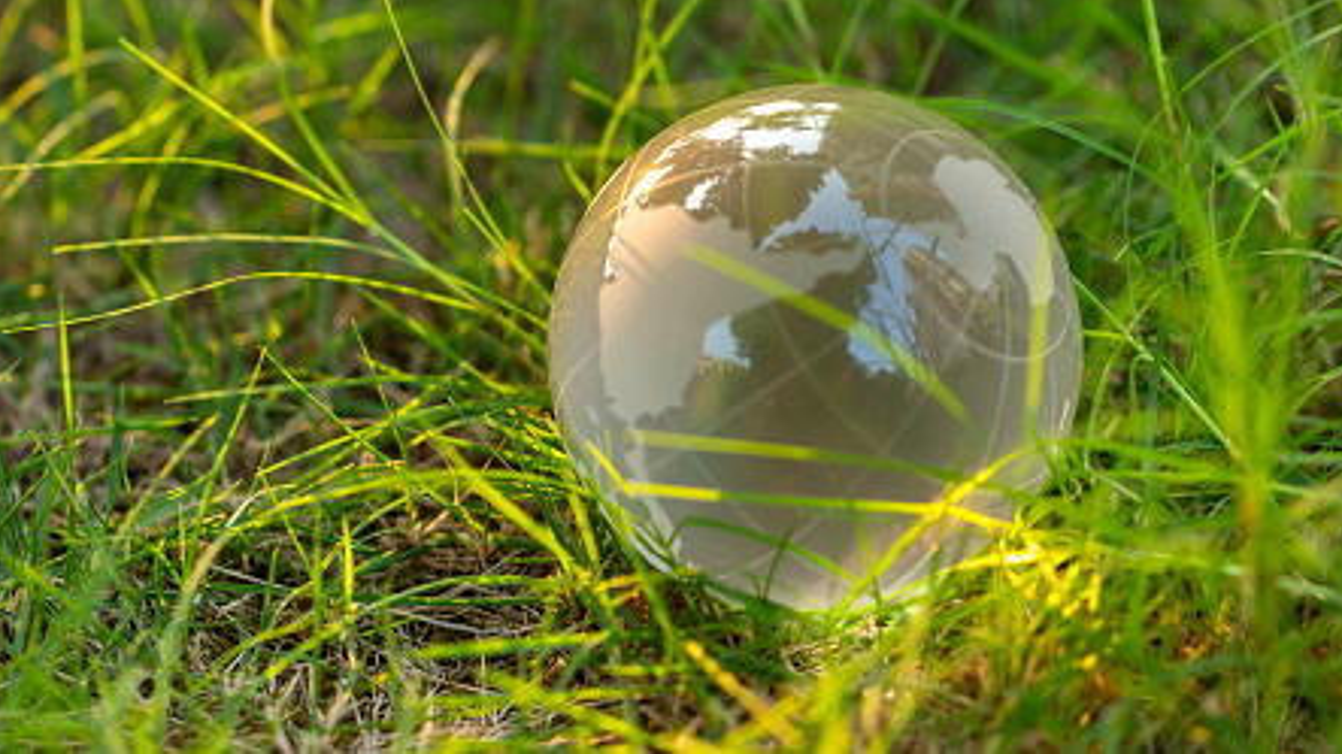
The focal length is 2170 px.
the transparent sphere @ 816,340 est. width	8.0cm
the transparent sphere @ 816,340 distance to camera	32.2cm
